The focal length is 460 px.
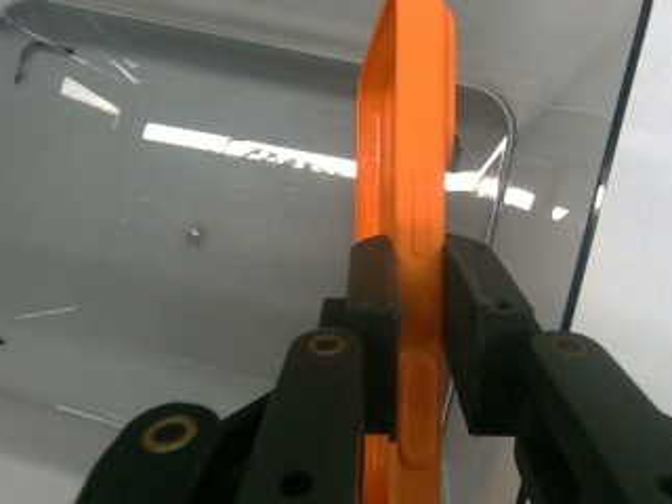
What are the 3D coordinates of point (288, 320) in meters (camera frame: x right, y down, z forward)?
(-0.018, 0.027, 0.182)

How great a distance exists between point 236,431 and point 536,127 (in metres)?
0.153

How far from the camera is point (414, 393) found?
0.091 metres

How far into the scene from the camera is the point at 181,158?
191 millimetres

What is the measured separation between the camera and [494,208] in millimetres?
169

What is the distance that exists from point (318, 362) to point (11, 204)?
19.5 centimetres

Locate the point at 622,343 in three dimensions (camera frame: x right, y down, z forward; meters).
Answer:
(0.107, 0.034, 0.160)

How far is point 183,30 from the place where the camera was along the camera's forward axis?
191 mm

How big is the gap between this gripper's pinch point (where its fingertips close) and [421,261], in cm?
2.2

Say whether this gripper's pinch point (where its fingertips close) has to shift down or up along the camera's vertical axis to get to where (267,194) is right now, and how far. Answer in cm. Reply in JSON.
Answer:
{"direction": "up", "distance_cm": 2.9}

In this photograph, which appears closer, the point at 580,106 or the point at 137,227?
the point at 580,106

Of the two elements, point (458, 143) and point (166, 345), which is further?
point (166, 345)

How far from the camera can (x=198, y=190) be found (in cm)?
18.9

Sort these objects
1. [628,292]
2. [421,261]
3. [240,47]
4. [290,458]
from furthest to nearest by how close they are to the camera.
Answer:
[240,47] > [628,292] > [421,261] > [290,458]

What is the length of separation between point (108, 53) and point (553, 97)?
18.0cm

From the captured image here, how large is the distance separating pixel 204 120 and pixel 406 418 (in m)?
0.147

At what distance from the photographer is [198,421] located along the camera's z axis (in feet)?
0.201

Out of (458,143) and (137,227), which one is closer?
(458,143)

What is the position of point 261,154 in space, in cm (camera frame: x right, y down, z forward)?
(-2.9, -3.9, 18.5)

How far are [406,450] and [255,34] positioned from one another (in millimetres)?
165

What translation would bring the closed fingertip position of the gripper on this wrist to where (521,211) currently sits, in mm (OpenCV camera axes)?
(52, -22, 56)

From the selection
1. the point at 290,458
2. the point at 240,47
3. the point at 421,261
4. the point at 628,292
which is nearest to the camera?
the point at 290,458

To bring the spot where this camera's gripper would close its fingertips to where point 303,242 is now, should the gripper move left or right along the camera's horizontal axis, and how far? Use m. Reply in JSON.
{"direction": "left", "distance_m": 0.031}

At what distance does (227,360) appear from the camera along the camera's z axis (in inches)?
7.36

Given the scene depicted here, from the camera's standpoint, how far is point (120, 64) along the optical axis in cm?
19.6

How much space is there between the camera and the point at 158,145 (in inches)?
7.58

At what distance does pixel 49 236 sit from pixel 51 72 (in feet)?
0.226
